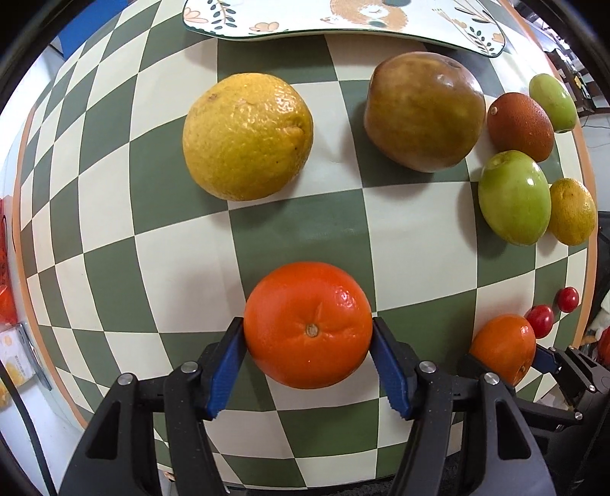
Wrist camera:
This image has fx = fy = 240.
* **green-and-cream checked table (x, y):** (297, 228)
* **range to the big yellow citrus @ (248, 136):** 8 cm
